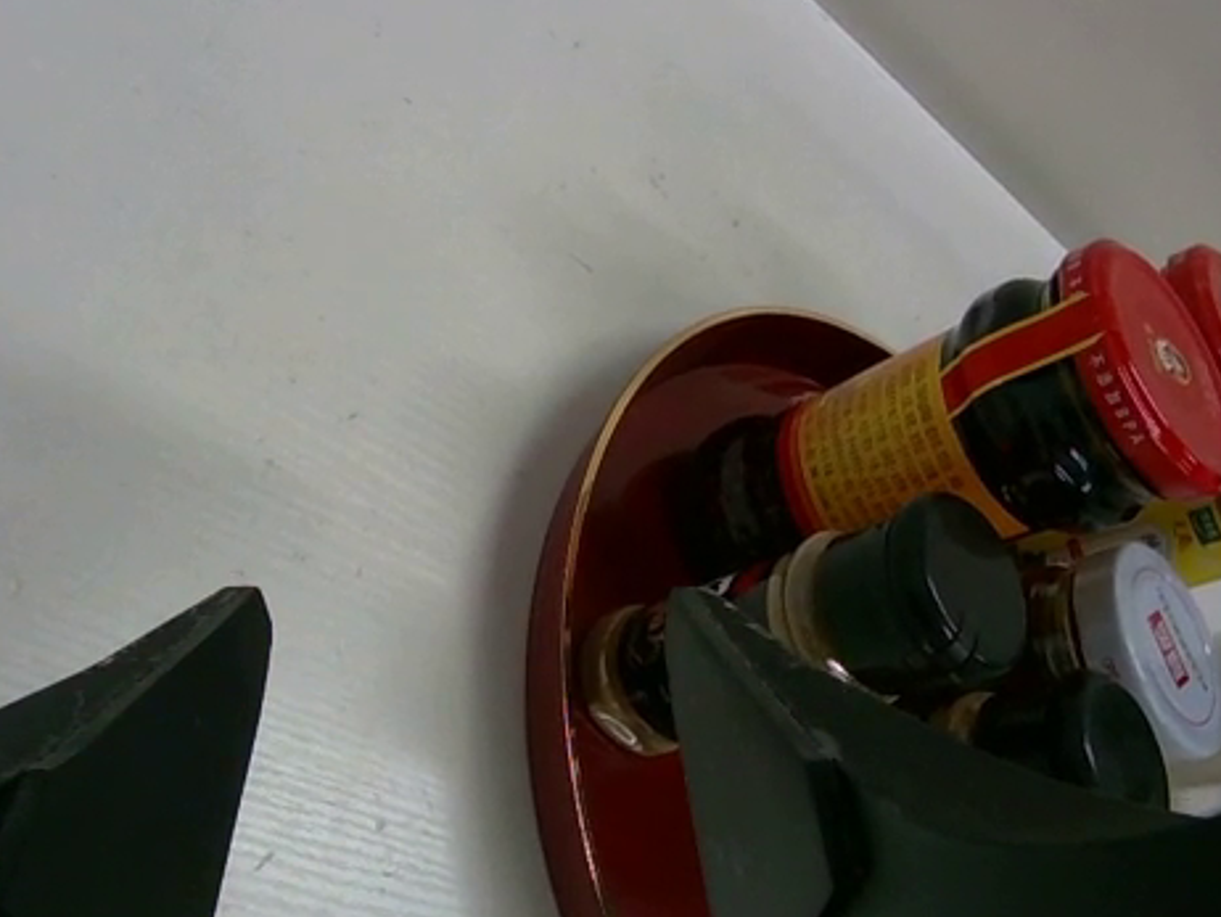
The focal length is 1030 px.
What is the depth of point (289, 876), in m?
0.22
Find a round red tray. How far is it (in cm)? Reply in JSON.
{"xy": [611, 804], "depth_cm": 27.0}
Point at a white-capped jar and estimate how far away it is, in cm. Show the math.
Position in the image: (1116, 614)
Endpoints: (1081, 560), (1171, 763)
Span in pixels = sqrt((1171 - 1081)^2 + (763 - 560)^2) = 222 px
Physical span ≈ 5.7 cm
Distance from the camera = focal length * physical span / span in pixels = 1030 * 5.7 / 222 = 26.4 cm
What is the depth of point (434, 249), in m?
0.30
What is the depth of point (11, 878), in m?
0.07
